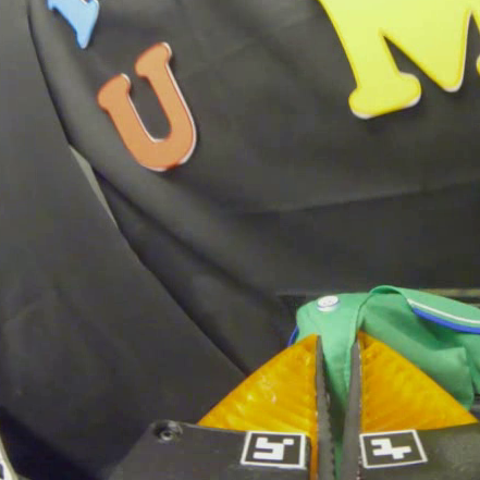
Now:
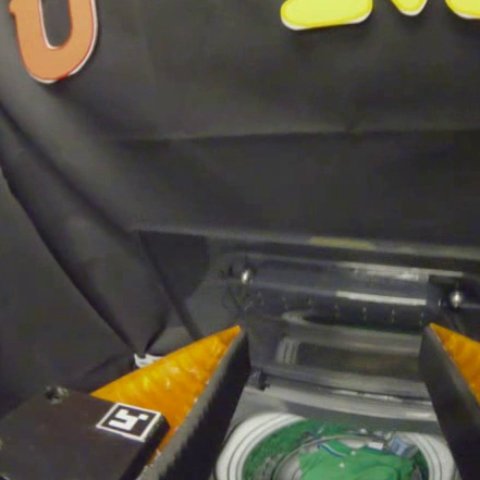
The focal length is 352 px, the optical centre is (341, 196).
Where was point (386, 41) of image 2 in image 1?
[438, 113]
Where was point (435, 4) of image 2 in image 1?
[471, 76]
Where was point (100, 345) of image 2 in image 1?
[227, 381]
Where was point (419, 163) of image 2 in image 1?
out of view
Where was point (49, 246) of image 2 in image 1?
[174, 302]
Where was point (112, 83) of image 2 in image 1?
[218, 167]
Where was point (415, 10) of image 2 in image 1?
[455, 85]
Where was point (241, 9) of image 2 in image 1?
[312, 99]
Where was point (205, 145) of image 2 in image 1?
[312, 212]
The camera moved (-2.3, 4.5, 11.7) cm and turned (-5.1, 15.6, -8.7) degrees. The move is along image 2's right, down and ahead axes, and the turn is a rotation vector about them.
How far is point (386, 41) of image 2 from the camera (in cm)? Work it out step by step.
In image 1: (438, 113)
Lens distortion: too large to triangulate
Depth ~ 39.1 cm
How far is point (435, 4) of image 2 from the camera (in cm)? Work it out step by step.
In image 1: (471, 76)
Lens distortion: too large to triangulate
Depth ~ 35.2 cm
